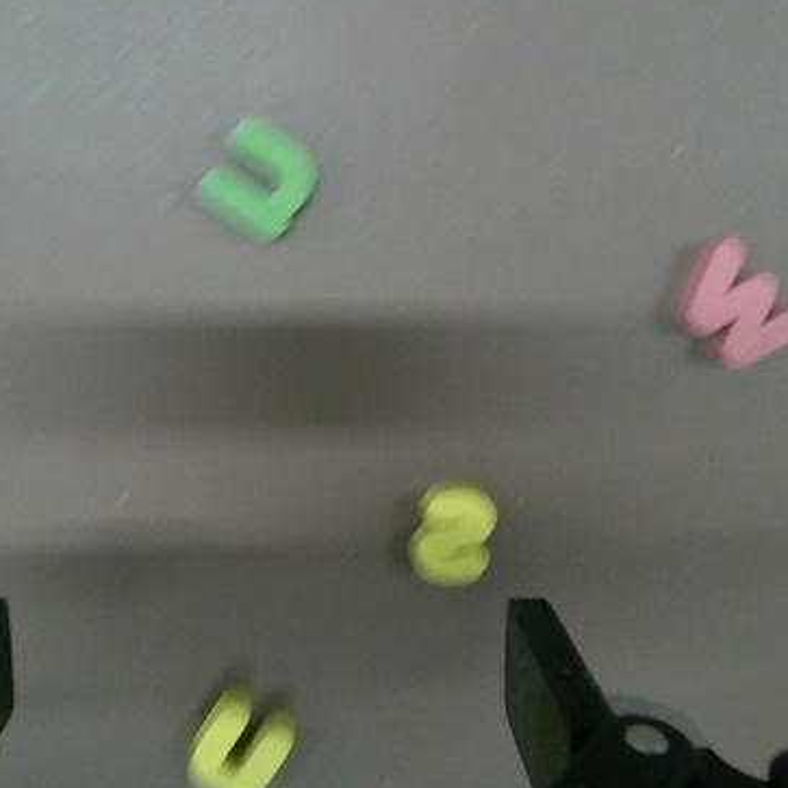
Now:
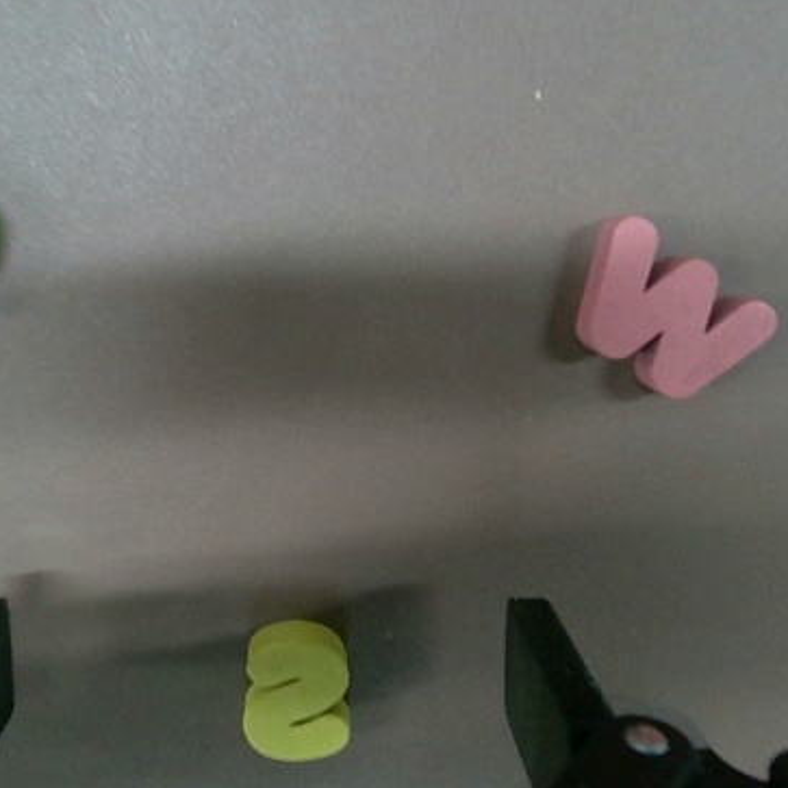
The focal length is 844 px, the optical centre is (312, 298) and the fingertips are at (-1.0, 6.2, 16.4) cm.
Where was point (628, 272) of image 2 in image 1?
[720, 276]
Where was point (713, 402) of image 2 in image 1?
[761, 374]
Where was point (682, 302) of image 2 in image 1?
[752, 301]
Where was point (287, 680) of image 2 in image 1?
[450, 523]
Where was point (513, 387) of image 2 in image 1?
[626, 347]
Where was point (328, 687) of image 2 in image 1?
[478, 532]
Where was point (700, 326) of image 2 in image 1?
[760, 319]
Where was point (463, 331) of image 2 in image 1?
[603, 302]
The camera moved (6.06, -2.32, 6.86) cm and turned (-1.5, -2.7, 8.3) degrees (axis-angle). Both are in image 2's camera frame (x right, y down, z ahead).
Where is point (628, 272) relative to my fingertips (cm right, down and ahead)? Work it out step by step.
In image 1: (720, 276)
Lens distortion: small
Without the rotation = (720, 276) rotated by (1.5, 2.7, -8.3) degrees = (762, 190)
Disparity in x = 762 - 628 = 134 px
Pixels from centre = 762 - 312 = 450 px
Depth = (focal length × move right - pixels from centre × move ahead) / disparity = (844 × 6.06 - 450 × 6.86) / 134 = (5114.64 - 3087) / 134 = 2027.64 / 134 = 15.1 cm
Right of the camera = (x - centre x) × depth / focal length = (628 - 312) × 15.1 / 844 = 5.7 cm
Down from the camera = (y - centre y) × depth / focal length = (272 - 298) × 15.1 / 844 = -0.5 cm
Offset = (right, down, depth) - fingertips = (5.7, -0.5, 15.1) - (-1.0, 6.2, 16.4) = (6.7, -6.7, -1.3) cm
Between the fingers? no
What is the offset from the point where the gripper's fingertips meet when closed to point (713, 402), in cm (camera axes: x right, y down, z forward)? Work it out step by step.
In image 1: (761, 374)
Lens distortion: small
Without the rotation = (761, 374) rotated by (1.5, 2.7, -8.3) degrees = (818, 283)
Disparity in y = 283 - 402 = -119 px
Pixels from centre = 283 - 298 = -15 px
Depth = (focal length × move down - pixels from centre × move ahead) / disparity = (844 × (-2.32) - (-15) × 6.86) / (-119) = (-1958.08 - (-102.9)) / (-119) = -1855.18 / (-119) = 15.6 cm
Right of the camera = (x - centre x) × depth / focal length = (713 - 312) × 15.6 / 844 = 7.4 cm
Down from the camera = (y - centre y) × depth / focal length = (402 - 298) × 15.6 / 844 = 1.9 cm
Offset = (right, down, depth) - fingertips = (7.4, 1.9, 15.6) - (-1.0, 6.2, 16.4) = (8.4, -4.3, -0.8) cm
Between the fingers? no
